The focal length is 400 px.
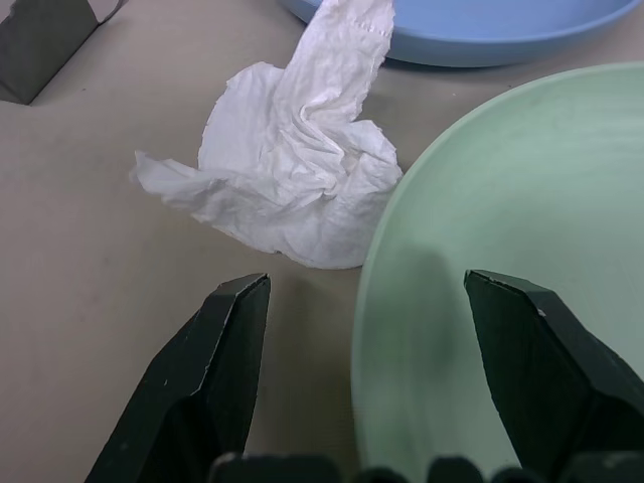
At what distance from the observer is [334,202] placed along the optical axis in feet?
0.373

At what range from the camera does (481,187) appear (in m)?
0.126

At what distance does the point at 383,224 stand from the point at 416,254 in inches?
0.70

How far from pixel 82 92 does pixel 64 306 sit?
0.092 metres

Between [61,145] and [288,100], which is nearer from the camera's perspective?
[288,100]

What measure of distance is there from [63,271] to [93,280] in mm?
11

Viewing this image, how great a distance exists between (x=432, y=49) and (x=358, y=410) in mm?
121

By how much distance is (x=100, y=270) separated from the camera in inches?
4.96

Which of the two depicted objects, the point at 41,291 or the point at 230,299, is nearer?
the point at 230,299

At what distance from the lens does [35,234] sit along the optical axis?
0.131 m

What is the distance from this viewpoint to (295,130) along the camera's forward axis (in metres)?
0.112

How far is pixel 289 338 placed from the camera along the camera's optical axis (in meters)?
0.115

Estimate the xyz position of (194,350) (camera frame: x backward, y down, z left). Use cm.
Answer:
(-6.7, 1.8, 2.1)

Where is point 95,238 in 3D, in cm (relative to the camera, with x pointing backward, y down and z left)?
(-13.1, -0.1, 7.3)

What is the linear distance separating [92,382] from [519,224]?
138 millimetres

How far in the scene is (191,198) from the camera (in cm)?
10.7

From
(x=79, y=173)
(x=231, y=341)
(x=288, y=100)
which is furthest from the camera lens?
(x=79, y=173)

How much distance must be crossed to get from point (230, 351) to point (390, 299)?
47 mm

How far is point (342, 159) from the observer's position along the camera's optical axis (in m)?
0.116

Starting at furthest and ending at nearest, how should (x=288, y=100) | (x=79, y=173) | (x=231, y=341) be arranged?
(x=79, y=173) → (x=288, y=100) → (x=231, y=341)

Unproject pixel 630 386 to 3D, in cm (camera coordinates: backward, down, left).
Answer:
(-6.0, 2.2, -4.8)

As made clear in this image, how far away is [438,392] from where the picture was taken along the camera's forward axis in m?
0.104

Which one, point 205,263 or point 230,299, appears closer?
point 230,299
